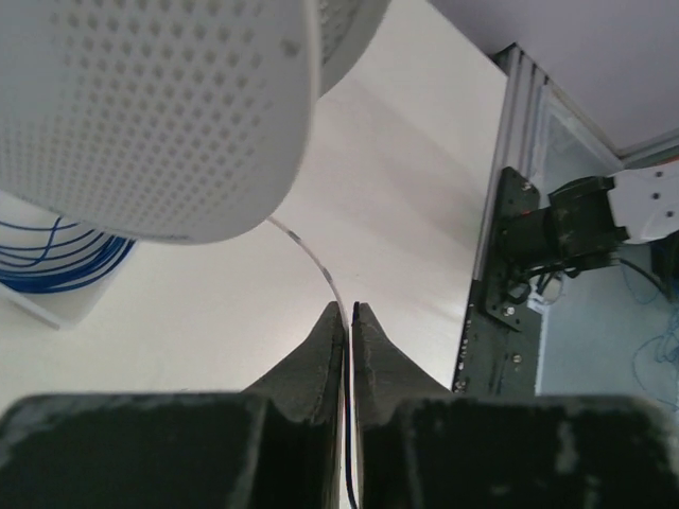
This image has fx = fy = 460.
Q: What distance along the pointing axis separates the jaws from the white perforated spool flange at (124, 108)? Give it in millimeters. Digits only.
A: 7
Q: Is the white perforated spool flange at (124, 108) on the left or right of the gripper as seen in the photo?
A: left
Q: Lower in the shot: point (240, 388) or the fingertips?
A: point (240, 388)
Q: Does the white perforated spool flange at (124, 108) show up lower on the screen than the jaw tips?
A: no
